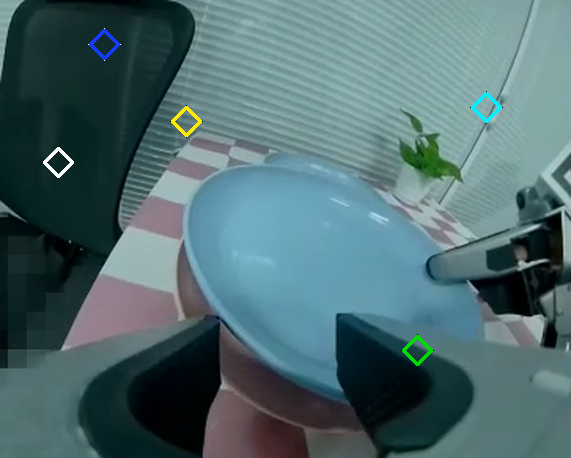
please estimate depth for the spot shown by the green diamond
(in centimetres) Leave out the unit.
6
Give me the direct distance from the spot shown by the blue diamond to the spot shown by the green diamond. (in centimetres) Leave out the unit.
55
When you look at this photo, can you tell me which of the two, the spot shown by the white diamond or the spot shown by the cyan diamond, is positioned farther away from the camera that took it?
spot shown by the cyan diamond
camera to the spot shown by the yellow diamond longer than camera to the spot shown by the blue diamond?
Yes.
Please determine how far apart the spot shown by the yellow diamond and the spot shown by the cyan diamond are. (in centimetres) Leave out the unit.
96
